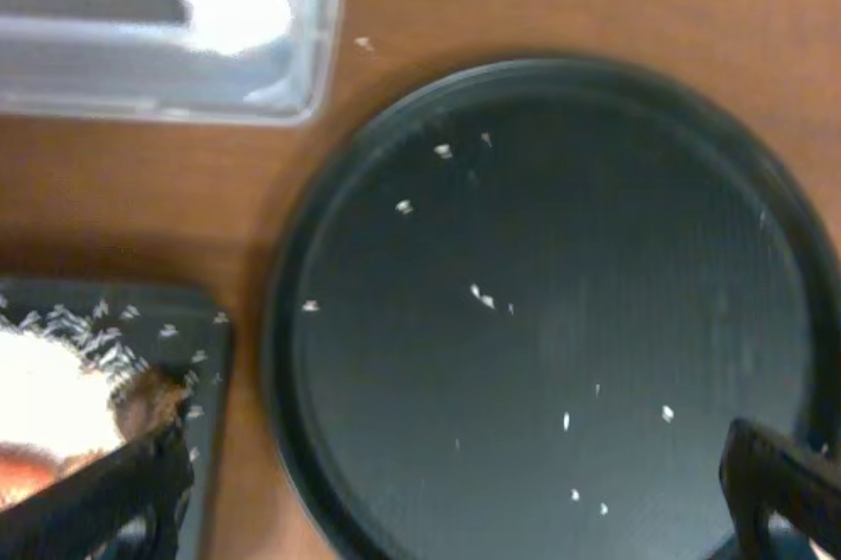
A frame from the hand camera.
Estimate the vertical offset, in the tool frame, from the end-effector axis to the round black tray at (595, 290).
Down: 102 millimeters
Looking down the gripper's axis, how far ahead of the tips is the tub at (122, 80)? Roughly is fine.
Approx. 302 millimeters
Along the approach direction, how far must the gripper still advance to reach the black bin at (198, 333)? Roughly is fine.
Approx. 202 millimeters
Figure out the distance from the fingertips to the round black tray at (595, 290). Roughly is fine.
Approx. 272 millimeters
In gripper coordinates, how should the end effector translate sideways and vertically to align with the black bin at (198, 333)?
Left: 157 millimeters, down: 112 millimeters
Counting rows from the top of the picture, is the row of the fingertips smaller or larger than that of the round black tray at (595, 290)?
Larger
